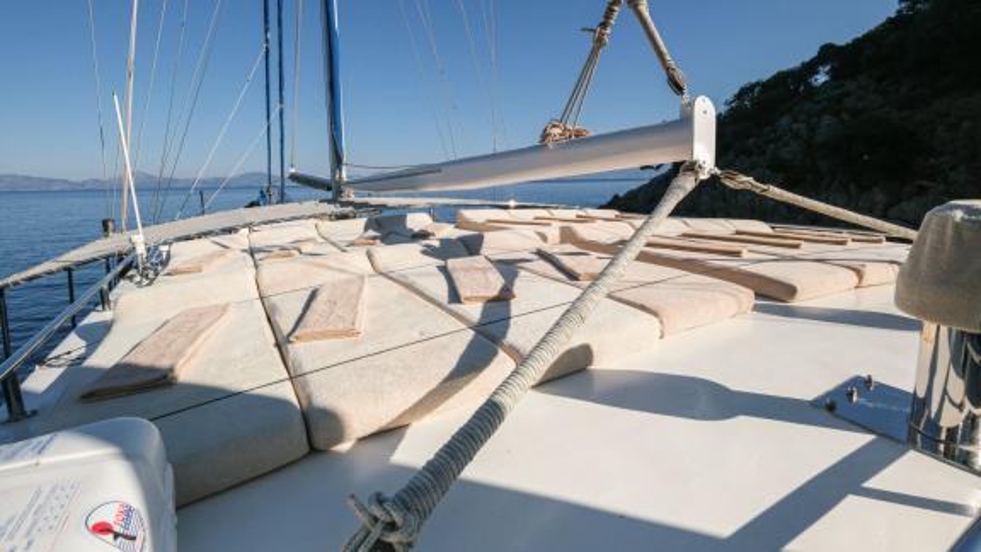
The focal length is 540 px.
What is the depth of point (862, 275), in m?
3.20
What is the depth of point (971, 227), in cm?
136.7
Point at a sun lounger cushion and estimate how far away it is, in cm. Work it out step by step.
Position in the image: (537, 317)
Endpoints: (390, 276), (646, 345)
Size in pixels = √((646 - 390)² + (345 - 276)²) = 265 px
Physical size ≈ 115.4 cm
Distance = focal length · physical size / size in pixels = 540 · 115.4 / 265 = 235.2 cm
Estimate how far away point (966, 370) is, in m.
1.49
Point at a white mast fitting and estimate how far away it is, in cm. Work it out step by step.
Position in the image: (556, 157)
Endpoints: (297, 181), (712, 133)
Size in pixels = √((712 - 297)² + (181 - 133)²) = 418 px
Physical size ≈ 205.6 cm
Distance = focal length · physical size / size in pixels = 540 · 205.6 / 418 = 265.6 cm
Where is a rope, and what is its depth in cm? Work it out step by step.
Position in the image: (811, 205)
Endpoints: (714, 172), (915, 237)
Size in pixels = √((915 - 714)² + (237 - 172)²) = 211 px
Physical size ≈ 106.3 cm
Distance = focal length · physical size / size in pixels = 540 · 106.3 / 211 = 272.0 cm
